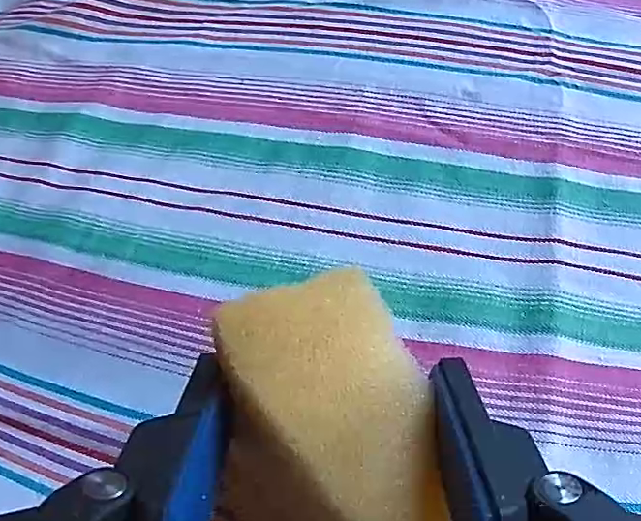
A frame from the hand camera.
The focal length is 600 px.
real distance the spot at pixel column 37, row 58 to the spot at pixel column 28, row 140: 0.053 m
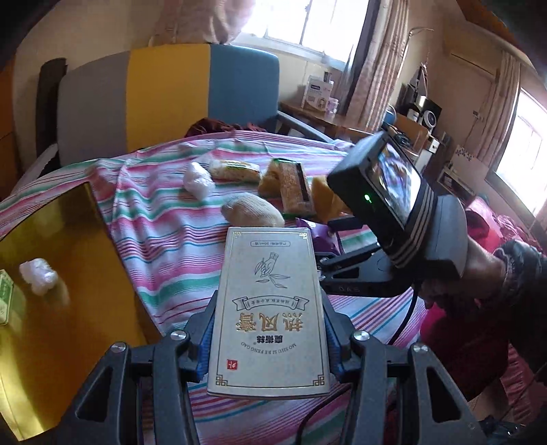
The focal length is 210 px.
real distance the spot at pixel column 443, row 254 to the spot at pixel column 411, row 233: 0.029 m
